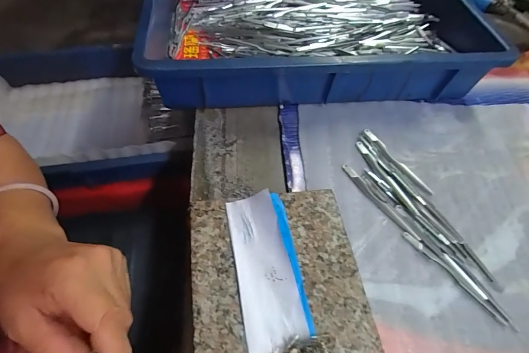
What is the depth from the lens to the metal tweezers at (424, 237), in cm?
30.1
